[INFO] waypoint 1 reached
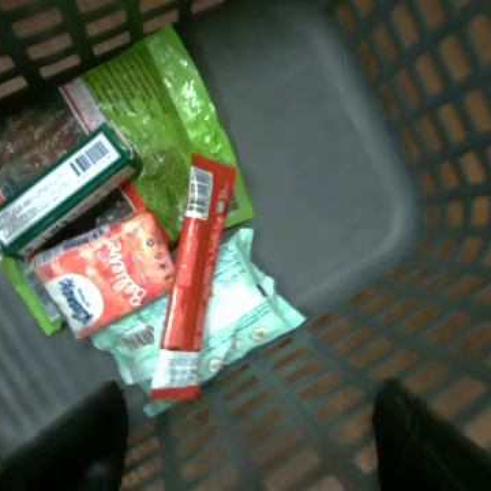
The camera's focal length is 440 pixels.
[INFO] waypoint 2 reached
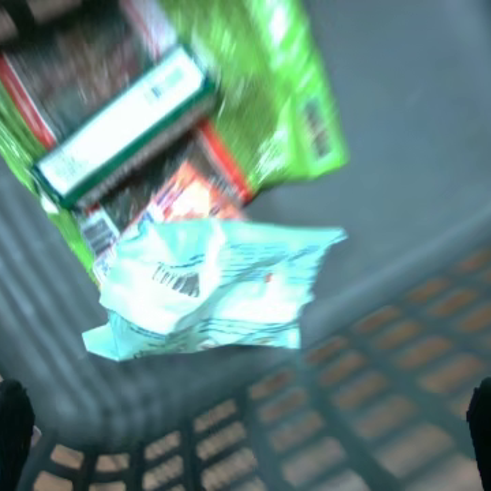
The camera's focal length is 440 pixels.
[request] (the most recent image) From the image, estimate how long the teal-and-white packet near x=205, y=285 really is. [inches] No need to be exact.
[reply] 4 inches
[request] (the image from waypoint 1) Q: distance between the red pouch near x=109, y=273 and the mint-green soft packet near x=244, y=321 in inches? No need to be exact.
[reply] 4 inches
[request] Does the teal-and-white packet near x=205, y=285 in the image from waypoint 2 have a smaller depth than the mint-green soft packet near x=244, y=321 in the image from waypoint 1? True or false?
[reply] true
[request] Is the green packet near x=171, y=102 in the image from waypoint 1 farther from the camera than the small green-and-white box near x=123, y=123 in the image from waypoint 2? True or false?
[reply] true
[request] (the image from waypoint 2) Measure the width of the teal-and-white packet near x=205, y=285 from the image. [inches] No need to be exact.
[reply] 3 inches
